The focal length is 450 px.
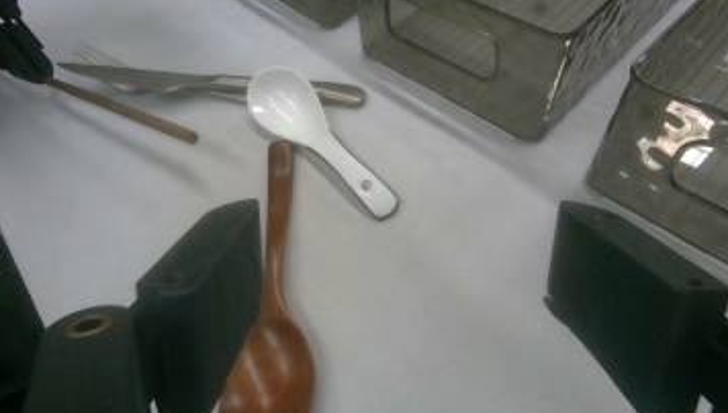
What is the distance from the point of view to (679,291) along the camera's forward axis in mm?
64

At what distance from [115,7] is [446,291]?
15.84 inches

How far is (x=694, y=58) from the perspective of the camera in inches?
11.56

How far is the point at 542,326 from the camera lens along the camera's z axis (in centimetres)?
20.8

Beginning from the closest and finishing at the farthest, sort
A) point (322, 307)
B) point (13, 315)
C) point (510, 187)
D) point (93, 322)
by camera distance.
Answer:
point (93, 322) → point (322, 307) → point (510, 187) → point (13, 315)

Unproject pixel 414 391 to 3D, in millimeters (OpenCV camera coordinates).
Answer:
(22, 82, 197)

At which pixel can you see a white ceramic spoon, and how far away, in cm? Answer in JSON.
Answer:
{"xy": [309, 129], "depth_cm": 27.8}

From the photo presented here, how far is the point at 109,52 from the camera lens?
0.368 metres

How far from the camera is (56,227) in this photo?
268 mm

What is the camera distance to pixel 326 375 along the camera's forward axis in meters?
0.205

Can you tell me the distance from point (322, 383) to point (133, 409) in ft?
0.532

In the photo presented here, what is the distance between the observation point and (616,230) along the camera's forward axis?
82 mm

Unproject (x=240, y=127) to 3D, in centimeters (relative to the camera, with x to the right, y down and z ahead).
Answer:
(-8.4, -5.4, 30.2)

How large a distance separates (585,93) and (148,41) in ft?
1.128

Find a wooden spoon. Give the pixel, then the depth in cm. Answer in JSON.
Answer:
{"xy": [273, 258], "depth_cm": 23.1}

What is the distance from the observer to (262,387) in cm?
18.4

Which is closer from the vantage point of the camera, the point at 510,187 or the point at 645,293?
the point at 645,293

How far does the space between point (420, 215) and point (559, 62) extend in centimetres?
10.6

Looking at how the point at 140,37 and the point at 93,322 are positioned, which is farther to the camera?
the point at 140,37
